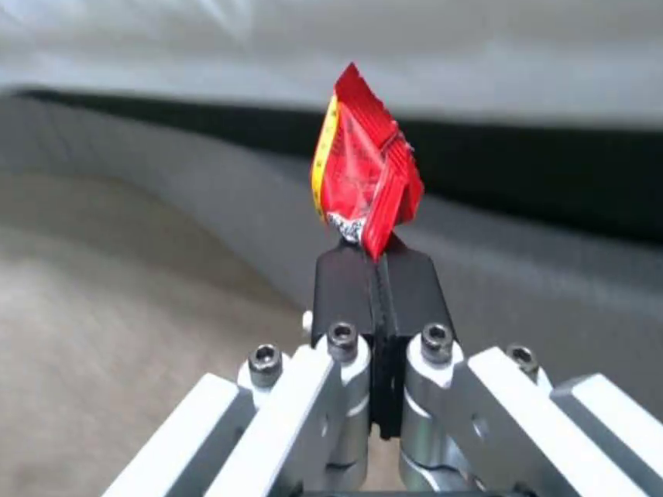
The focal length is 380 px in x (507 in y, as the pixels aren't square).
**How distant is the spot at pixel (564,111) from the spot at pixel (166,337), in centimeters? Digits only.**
43.6

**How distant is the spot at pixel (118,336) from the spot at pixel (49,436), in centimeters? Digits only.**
9.7

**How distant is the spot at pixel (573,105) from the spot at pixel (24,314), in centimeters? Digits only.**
61.5

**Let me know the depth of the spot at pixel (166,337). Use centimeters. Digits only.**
44.3

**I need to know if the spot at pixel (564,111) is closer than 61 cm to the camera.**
yes

